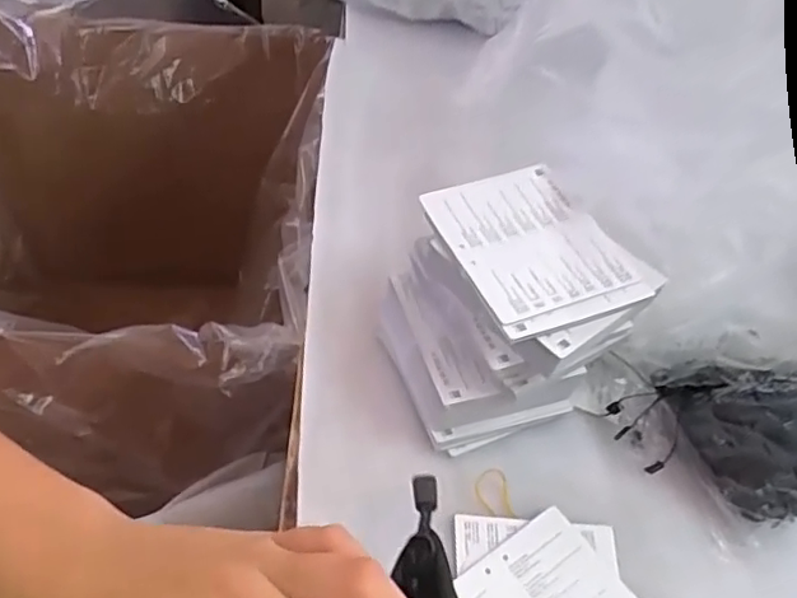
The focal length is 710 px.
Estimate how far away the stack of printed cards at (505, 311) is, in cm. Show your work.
Edges: (618, 243), (433, 447)
True span ≈ 16.8 cm
Span in the image = √((618 − 433)² + (447 − 243)²) = 275 px
Distance = focal length × true span ÷ span in the image = 710 × 16.8 ÷ 275 = 43.4 cm
